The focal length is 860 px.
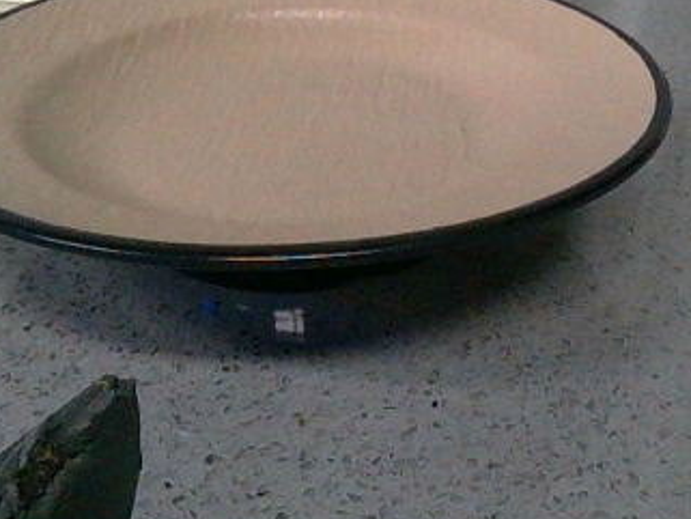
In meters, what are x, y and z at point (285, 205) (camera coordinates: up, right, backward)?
(0.016, -0.017, -0.248)

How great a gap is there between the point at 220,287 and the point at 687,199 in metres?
0.16

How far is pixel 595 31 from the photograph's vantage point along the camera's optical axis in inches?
11.28

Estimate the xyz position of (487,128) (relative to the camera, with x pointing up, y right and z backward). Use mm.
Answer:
(43, 47, -277)

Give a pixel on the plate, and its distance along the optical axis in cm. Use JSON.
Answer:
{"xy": [280, 95], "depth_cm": 31.0}

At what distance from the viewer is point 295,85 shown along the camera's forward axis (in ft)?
1.03

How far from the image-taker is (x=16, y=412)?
0.686 feet

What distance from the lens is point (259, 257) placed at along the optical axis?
0.17 meters

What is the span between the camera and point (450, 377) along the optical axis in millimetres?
215

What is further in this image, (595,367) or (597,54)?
(597,54)

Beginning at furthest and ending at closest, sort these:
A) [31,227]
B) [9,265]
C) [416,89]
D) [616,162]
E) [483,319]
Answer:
[416,89] → [9,265] → [483,319] → [616,162] → [31,227]

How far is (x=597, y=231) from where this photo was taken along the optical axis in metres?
0.27

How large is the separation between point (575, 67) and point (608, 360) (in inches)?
4.14

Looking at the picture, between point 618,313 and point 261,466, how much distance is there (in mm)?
109

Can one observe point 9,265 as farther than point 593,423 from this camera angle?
Yes

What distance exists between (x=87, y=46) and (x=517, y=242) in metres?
0.16

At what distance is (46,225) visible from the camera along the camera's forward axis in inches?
7.23

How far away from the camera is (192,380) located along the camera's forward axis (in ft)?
0.71
